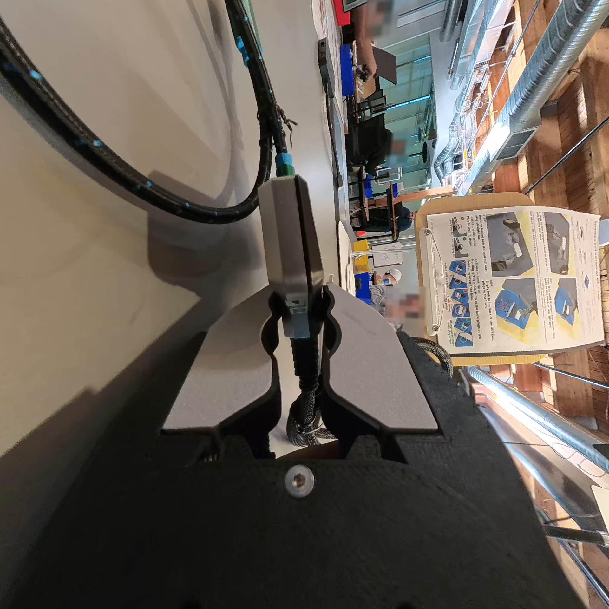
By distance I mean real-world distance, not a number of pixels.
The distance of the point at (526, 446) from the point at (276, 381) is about 5.19 metres.
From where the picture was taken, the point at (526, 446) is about 3.65 metres away.
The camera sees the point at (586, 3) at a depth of 2.09 metres.
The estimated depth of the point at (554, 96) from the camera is 3.60 metres.
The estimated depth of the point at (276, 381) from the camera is 0.07 metres.
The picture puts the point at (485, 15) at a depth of 4.32 metres.
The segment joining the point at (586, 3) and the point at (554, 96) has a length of 2.01 metres.
